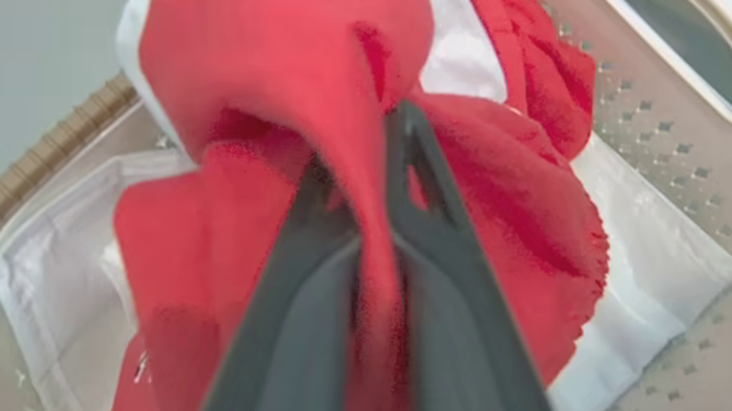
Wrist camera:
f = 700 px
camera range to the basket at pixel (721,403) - 27.5 centimeters
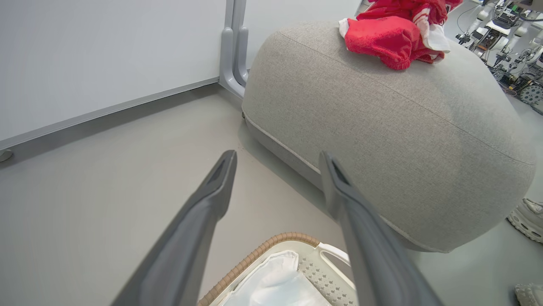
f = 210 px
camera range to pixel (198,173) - 51.4 centimeters
